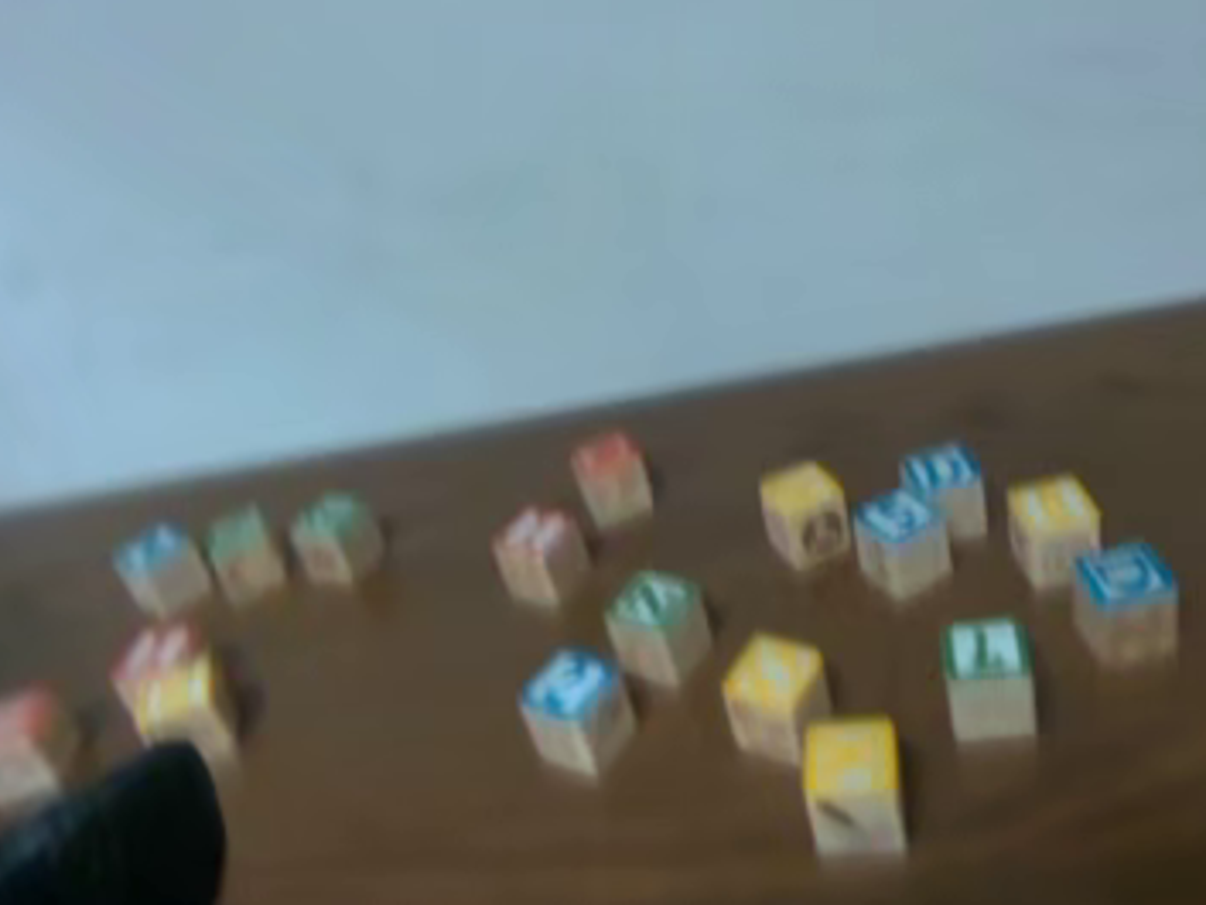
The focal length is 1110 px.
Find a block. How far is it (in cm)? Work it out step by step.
Location: (575, 708)
Edges: (538, 677), (620, 749)
Size in the image = √((620 − 538)² + (749 − 677)²) = 109 px
Real size ≈ 4.2 cm
Depth = focal length × real size / size in the image = 1110 × 4.2 / 109 = 42.8 cm
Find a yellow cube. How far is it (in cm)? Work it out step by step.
Location: (804, 500)
Edges: (795, 465), (815, 565)
Size in the image = √((815 − 795)² + (565 − 465)²) = 102 px
Real size ≈ 4.7 cm
Depth = focal length × real size / size in the image = 1110 × 4.7 / 102 = 51.1 cm
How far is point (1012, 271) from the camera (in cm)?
63.6
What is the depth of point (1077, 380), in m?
0.60
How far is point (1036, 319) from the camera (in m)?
0.65
